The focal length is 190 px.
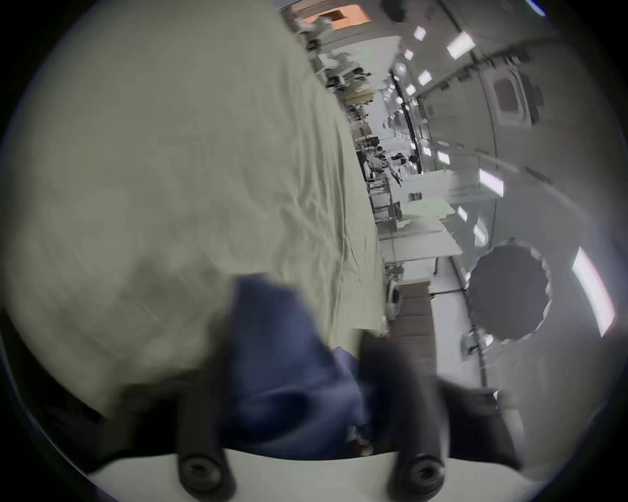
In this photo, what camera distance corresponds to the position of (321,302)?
244mm

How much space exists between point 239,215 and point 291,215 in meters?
0.082

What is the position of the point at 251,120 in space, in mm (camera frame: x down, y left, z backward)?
(-136, 65, -153)

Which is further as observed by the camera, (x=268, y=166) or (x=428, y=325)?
(x=428, y=325)

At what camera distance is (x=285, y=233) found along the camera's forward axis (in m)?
0.187

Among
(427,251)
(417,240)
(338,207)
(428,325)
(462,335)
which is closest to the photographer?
(338,207)

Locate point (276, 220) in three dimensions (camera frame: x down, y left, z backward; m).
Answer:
(-0.031, 0.037, -0.177)

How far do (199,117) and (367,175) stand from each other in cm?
465.5

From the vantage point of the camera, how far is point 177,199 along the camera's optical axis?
0.085 metres

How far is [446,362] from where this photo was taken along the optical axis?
14.063ft

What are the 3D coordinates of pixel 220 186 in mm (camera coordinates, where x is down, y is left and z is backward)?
(-47, 67, -117)

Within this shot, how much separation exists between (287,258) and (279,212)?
4.7 centimetres

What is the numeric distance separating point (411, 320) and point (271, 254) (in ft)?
4.420

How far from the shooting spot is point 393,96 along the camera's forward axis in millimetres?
4685

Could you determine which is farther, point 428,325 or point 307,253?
point 428,325

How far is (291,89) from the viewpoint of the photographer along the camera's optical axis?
0.261m

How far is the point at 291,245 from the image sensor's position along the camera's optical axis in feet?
0.637

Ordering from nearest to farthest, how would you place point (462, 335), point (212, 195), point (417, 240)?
point (212, 195) → point (417, 240) → point (462, 335)

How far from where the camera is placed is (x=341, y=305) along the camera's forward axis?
318 millimetres

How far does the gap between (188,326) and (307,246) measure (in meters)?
0.166

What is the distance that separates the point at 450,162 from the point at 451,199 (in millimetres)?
1586

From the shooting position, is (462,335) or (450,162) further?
(450,162)

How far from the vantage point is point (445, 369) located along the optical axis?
416.9 centimetres
